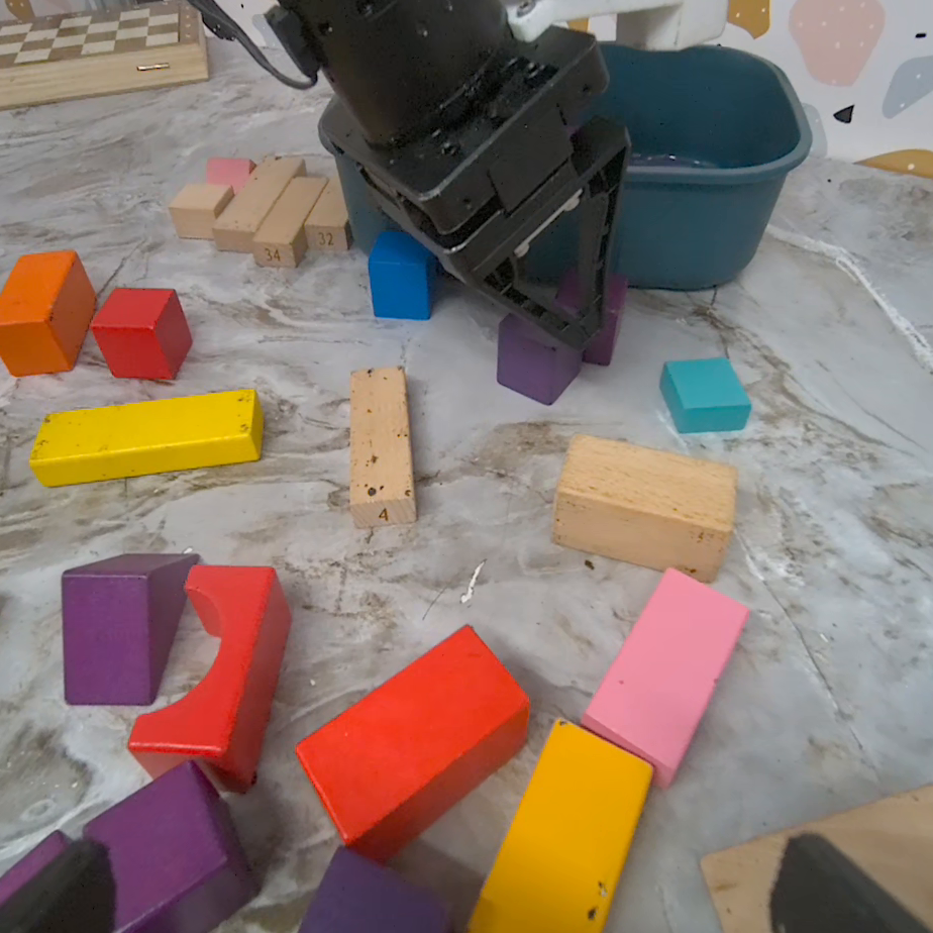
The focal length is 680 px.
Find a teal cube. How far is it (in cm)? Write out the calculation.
Position in the image: (701, 387)
Edge pixels: (664, 399), (745, 393)
Size in pixels = √((745 − 664)² + (399 − 393)²) = 81 px
Actual size ≈ 3.3 cm
Distance from the camera = focal length × actual size ÷ size in pixels = 680 × 3.3 ÷ 81 = 27.7 cm
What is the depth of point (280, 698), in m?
0.222
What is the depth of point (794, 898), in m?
0.092
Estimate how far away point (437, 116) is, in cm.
20.8
